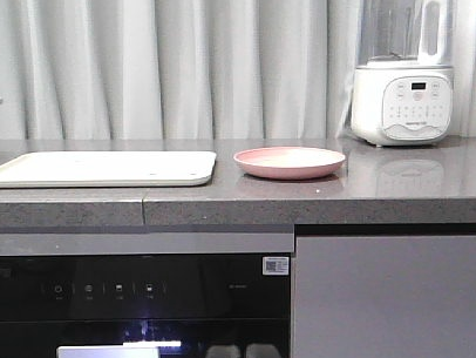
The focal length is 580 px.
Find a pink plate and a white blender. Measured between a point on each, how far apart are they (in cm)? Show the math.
Pink plate: at (307, 167), depth ≈ 93.8 cm
White blender: at (401, 106), depth ≈ 122.3 cm
Gap in the image plane ≈ 28.1 cm
Depth gap = 122.3 - 93.8 = 28.5 cm
Total distance = √(gap in the image plane² + depth gap²) = √(28.1² + 28.5²) = 40.0 cm
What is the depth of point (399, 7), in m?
1.249
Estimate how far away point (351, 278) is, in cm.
89.9
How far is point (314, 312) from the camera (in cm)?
91.9
